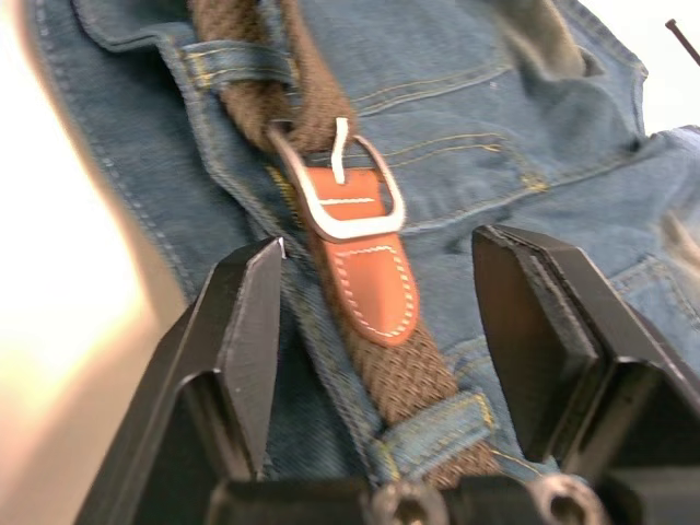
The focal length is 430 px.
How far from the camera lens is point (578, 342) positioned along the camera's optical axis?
0.200 ft

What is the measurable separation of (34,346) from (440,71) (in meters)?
0.228

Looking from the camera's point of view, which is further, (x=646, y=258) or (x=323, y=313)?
(x=646, y=258)

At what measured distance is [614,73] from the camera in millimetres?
377

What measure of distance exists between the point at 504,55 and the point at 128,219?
0.265m

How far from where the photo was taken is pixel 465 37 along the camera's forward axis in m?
0.274

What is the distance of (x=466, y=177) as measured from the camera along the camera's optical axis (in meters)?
0.205

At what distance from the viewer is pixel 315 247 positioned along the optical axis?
4.96 inches

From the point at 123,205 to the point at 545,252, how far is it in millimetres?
113

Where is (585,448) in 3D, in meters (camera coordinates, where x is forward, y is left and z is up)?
(0.066, -0.037, -0.030)

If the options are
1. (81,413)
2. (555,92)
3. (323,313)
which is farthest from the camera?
(555,92)

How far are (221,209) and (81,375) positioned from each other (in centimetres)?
5.8

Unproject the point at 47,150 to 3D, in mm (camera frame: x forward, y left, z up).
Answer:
(124, 87, 31)

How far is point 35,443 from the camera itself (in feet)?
0.307

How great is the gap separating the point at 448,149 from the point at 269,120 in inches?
4.09

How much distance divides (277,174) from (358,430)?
3.14 inches

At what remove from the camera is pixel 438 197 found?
189 mm

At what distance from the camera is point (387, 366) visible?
0.384ft

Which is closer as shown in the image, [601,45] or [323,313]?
[323,313]

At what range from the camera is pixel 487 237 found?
91mm

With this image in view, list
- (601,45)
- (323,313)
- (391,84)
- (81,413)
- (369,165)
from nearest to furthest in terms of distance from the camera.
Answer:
(81,413), (323,313), (369,165), (391,84), (601,45)

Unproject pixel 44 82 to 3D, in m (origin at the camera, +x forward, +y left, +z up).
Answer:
(0.133, 0.094, 0.055)

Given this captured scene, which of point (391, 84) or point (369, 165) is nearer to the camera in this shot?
point (369, 165)
